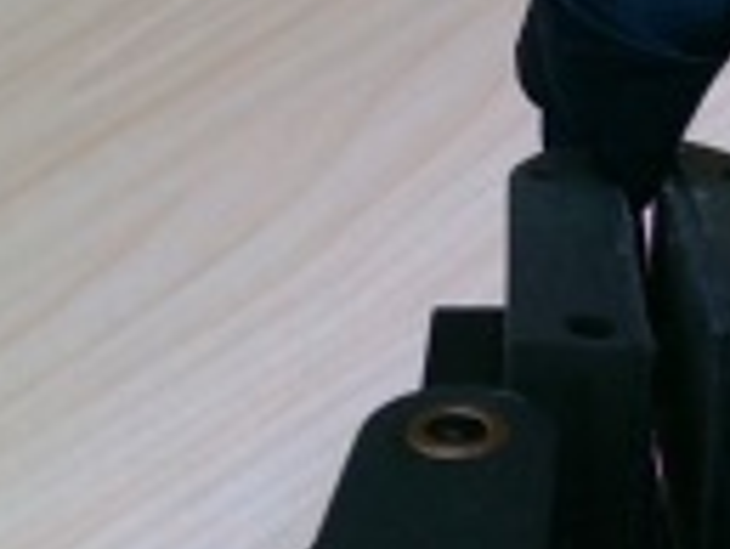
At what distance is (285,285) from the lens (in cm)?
27.7

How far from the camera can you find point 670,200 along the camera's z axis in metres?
0.108

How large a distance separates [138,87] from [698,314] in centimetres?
24.8

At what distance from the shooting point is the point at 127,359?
27.8 cm

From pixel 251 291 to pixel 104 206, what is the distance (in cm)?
4.7

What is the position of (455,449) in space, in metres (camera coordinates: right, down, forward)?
(0.006, 0.011, 0.075)

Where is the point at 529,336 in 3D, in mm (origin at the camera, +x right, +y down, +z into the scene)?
(12, 4, 84)

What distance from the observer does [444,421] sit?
0.258 feet

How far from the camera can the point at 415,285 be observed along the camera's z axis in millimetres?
269

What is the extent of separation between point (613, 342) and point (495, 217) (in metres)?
0.191

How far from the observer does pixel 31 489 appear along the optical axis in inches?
10.55

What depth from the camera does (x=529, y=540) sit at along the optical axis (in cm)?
6.6

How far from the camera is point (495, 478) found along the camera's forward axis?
7.2 centimetres

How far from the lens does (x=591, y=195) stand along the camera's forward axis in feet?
0.348

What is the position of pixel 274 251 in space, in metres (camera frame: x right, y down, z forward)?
(-0.019, -0.005, 0.282)

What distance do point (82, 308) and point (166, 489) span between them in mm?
51
